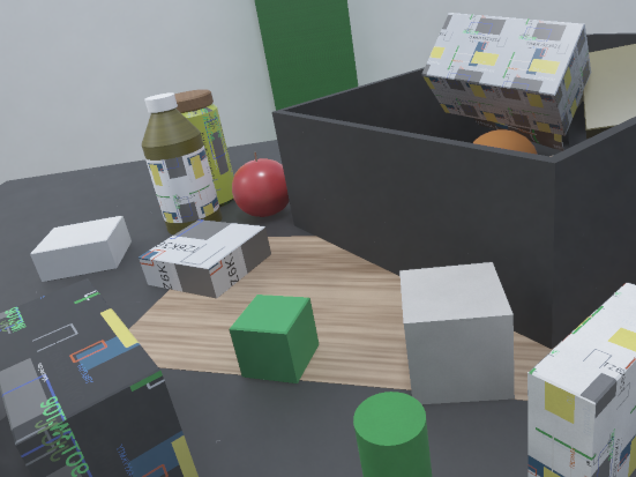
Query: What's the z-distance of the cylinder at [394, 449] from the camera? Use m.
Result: 0.220 m, roughly.
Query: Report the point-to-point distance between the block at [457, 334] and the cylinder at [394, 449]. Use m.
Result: The distance is about 0.083 m.
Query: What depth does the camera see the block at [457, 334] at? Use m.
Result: Looks like 0.283 m.
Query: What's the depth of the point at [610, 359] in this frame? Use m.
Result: Maybe 0.213 m.
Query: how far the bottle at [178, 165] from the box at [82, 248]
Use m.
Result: About 0.123 m apart.
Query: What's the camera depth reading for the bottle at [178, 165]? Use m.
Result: I'd say 0.557 m.
